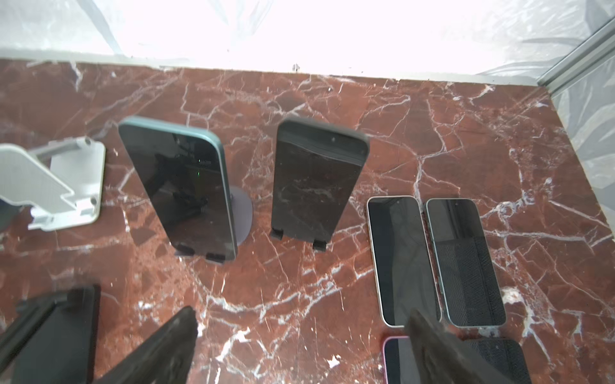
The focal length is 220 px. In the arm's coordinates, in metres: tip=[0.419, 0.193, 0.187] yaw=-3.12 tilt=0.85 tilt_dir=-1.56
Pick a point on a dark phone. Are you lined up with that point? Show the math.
Dark phone: pixel (321, 152)
Where the gripper would land if it went straight down: (296, 298)
Gap right in the picture ≈ 0.020 m
Gap up in the picture ≈ 0.103 m
Picture right, in the arm's axes = (cos(yaw), sin(yaw)) = (cos(-3.12), sin(-3.12)) = (-1.000, -0.022)
Picture up, in the arm's axes = (-sin(yaw), cos(yaw)) = (0.022, -1.000)
Move = gap right * picture right + gap up * picture up = 0.020 * (-1.000, -0.022) + 0.103 * (0.022, -1.000) = (-0.018, -0.103) m
Target = tip + move = (0.419, 0.193) + (-0.018, -0.103) = (0.401, 0.090) m
Distance to move = sqrt((-0.018)^2 + (-0.103)^2) = 0.105 m
Lined up (within 0.02 m)? 0.105 >= 0.02, so no
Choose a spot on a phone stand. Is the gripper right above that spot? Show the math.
Phone stand: pixel (62, 188)
Where the gripper would land if it went straight down: (296, 298)
Gap right in the picture ≈ -0.260 m
Gap up in the picture ≈ 0.111 m
Picture right, in the arm's axes = (cos(yaw), sin(yaw)) = (cos(-3.12), sin(-3.12)) = (-1.000, -0.022)
Picture up, in the arm's axes = (-sin(yaw), cos(yaw)) = (0.022, -1.000)
Move = gap right * picture right + gap up * picture up = -0.260 * (-1.000, -0.022) + 0.111 * (0.022, -1.000) = (0.262, -0.105) m
Target = tip + move = (0.419, 0.193) + (0.262, -0.105) = (0.681, 0.088) m
Distance to move = sqrt(0.262^2 + (-0.105)^2) = 0.282 m
Lined up (within 0.02 m)? 0.282 >= 0.02, so no
